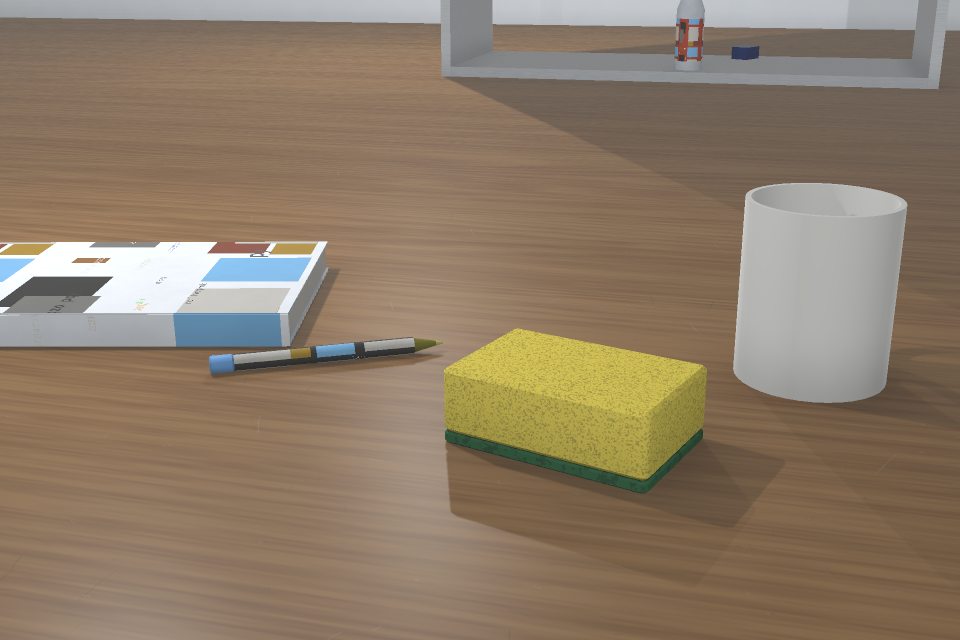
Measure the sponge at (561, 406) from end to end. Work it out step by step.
True span ~ 13.0 cm
Edges: (444, 383), (702, 435)
Span in the image = sqrt((702 - 444)**2 + (435 - 383)**2) = 263 px
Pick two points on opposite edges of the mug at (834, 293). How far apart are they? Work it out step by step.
True span ~ 8.2 cm
Edges: (739, 286), (895, 298)
Span in the image = sqrt((895 - 739)**2 + (298 - 286)**2) = 156 px
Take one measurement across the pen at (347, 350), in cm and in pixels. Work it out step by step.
True span ~ 13.9 cm
Edges: (209, 364), (442, 342)
Span in the image = sqrt((442 - 209)**2 + (364 - 342)**2) = 234 px
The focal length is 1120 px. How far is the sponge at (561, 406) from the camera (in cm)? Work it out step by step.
Distance from the camera = focal length * true span / span in the image = 1120 * 13.0 / 263 = 55.4 cm
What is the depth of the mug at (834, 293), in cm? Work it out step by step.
Distance from the camera = focal length * true span / span in the image = 1120 * 8.2 / 156 = 58.9 cm
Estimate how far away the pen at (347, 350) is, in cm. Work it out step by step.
Distance from the camera = focal length * true span / span in the image = 1120 * 13.9 / 234 = 66.5 cm
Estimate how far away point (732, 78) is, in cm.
189.9
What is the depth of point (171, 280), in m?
0.758
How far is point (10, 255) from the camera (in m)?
0.820
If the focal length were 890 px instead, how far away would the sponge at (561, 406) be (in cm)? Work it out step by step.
Distance from the camera = focal length * true span / span in the image = 890 * 13.0 / 263 = 44.0 cm
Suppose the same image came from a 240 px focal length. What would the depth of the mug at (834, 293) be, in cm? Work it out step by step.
Distance from the camera = focal length * true span / span in the image = 240 * 8.2 / 156 = 12.6 cm
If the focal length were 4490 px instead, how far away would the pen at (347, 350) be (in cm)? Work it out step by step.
Distance from the camera = focal length * true span / span in the image = 4490 * 13.9 / 234 = 266.7 cm
